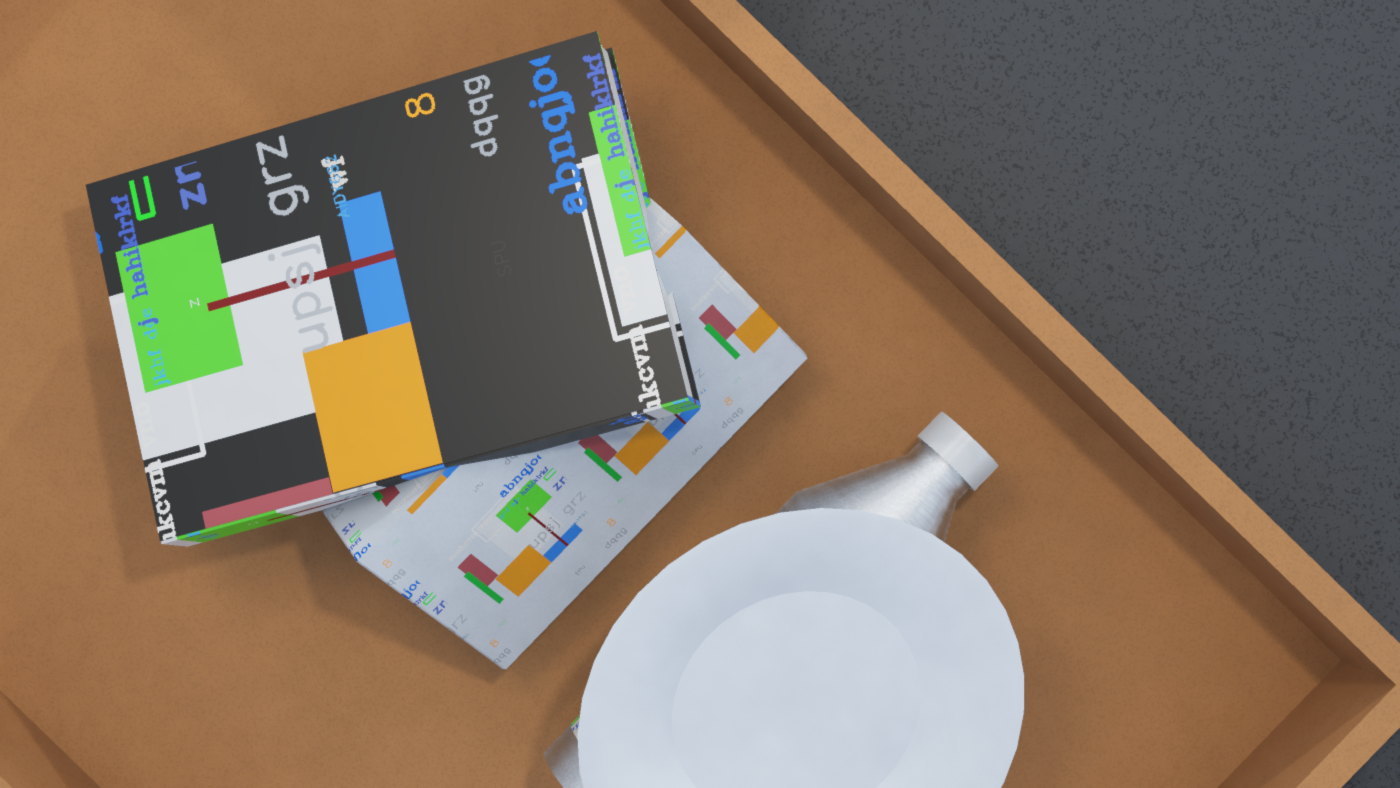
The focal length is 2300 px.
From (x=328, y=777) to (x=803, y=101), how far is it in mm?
325

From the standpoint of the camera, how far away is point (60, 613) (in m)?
0.906

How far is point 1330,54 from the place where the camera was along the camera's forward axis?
906 millimetres

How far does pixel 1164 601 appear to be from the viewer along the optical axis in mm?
905

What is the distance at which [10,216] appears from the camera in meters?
0.905

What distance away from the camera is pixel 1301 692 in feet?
2.970

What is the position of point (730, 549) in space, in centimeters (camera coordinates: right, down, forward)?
(1.1, 5.4, 79.9)

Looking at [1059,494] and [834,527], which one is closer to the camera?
[834,527]

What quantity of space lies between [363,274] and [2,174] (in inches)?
6.96

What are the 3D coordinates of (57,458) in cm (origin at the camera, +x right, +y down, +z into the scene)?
(-25.3, 2.5, 90.5)

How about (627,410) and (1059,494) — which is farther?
(1059,494)

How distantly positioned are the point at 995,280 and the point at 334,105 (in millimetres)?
271

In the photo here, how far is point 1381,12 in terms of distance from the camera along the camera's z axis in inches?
35.67

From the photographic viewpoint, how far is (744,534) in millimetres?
797

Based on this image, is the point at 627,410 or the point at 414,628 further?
the point at 414,628

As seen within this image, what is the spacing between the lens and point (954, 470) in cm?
85.9

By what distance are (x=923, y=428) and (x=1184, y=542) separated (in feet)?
0.368

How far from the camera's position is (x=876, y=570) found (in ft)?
2.681

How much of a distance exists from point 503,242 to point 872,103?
0.174 meters

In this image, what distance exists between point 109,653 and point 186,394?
0.433 feet

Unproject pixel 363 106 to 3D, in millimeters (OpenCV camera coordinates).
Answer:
(-122, -105, 835)
